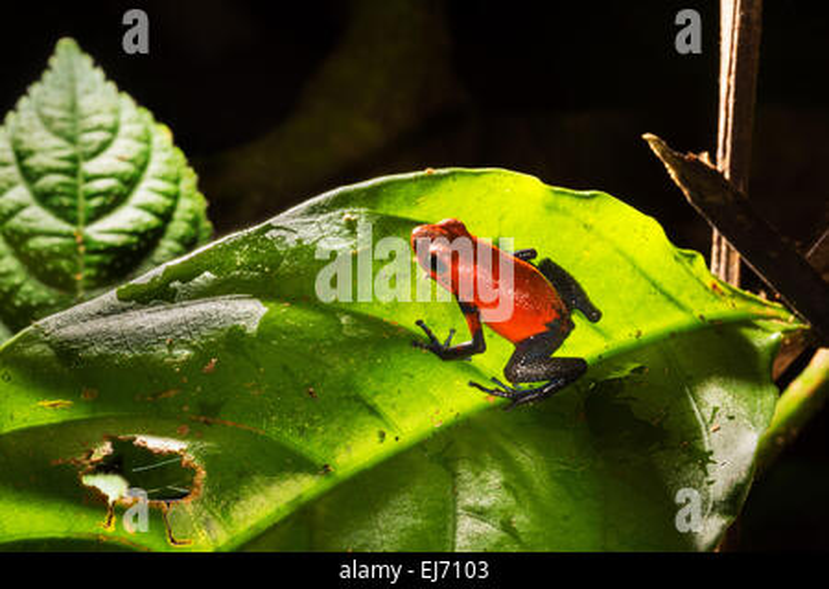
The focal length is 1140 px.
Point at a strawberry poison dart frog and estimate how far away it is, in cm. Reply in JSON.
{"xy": [524, 315], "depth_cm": 11.1}
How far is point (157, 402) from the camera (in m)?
0.106
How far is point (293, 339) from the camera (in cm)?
10.7
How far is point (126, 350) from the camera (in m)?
0.105
